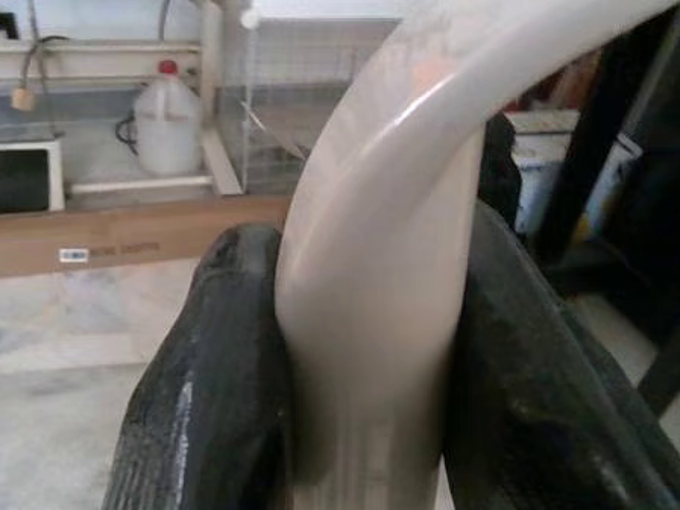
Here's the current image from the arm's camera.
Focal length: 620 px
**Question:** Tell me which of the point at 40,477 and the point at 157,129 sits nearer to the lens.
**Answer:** The point at 40,477

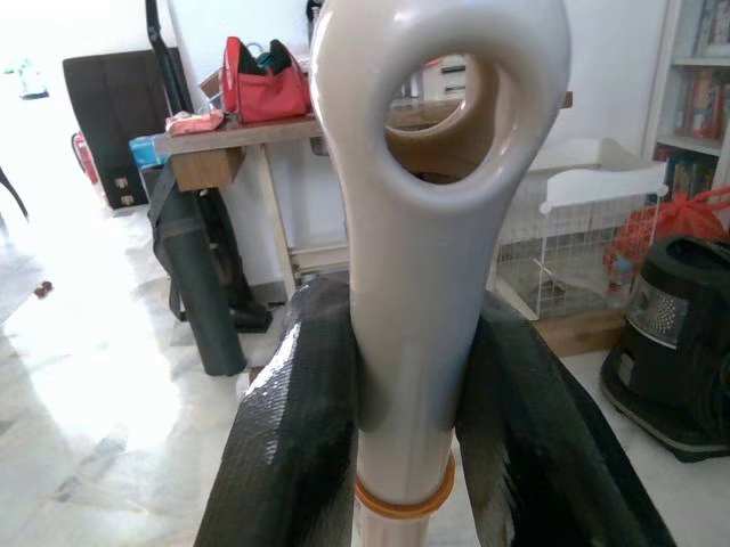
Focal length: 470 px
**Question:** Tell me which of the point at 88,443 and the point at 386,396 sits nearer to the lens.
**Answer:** The point at 386,396

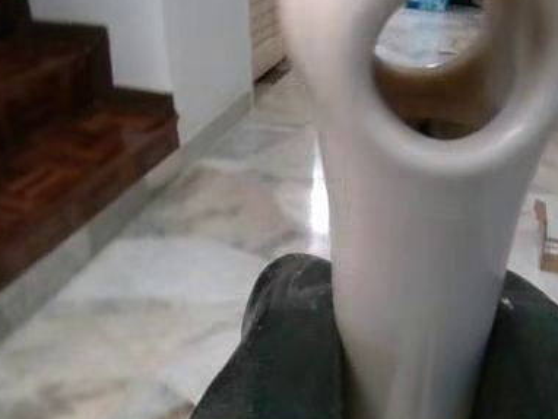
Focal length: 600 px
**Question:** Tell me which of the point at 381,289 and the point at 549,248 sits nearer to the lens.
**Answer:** The point at 381,289

